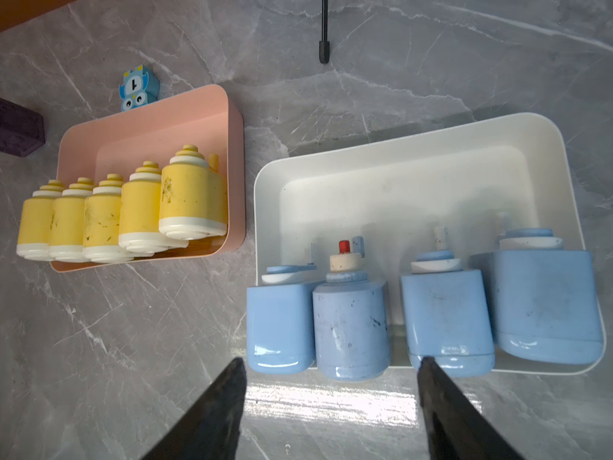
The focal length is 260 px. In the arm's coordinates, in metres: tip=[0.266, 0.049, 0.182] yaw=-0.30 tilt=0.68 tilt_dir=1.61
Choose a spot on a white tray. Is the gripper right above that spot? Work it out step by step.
White tray: pixel (382, 190)
Where the gripper would land: (365, 326)
Error right in the picture ≈ 0.007 m
Error up in the picture ≈ 0.112 m
Picture right, in the arm's axes = (cos(yaw), sin(yaw)) = (cos(-0.30), sin(-0.30)) = (0.955, -0.296)
Picture up, in the arm's axes = (-sin(yaw), cos(yaw)) = (0.296, 0.955)
Move = error right × picture right + error up × picture up = 0.007 × (0.955, -0.296) + 0.112 × (0.296, 0.955) = (0.040, 0.105) m
Goal = tip + move = (0.266, 0.049) + (0.040, 0.105) = (0.306, 0.154) m
Distance to move = √(0.040² + 0.105²) = 0.112 m
Lined up (within 0.02 m)? 0.112 ≥ 0.02, so no
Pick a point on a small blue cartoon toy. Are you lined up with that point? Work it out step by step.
Small blue cartoon toy: pixel (139, 88)
Where the gripper would land: (365, 326)
Error right in the picture ≈ -0.325 m
Error up in the picture ≈ 0.267 m
Picture right, in the arm's axes = (cos(yaw), sin(yaw)) = (cos(-0.30), sin(-0.30)) = (0.955, -0.296)
Picture up, in the arm's axes = (-sin(yaw), cos(yaw)) = (0.296, 0.955)
Move = error right × picture right + error up × picture up = -0.325 × (0.955, -0.296) + 0.267 × (0.296, 0.955) = (-0.231, 0.351) m
Goal = tip + move = (0.266, 0.049) + (-0.231, 0.351) = (0.035, 0.400) m
Distance to move = √((-0.231)² + 0.351²) = 0.420 m
Lined up (within 0.02 m)? 0.420 ≥ 0.02, so no
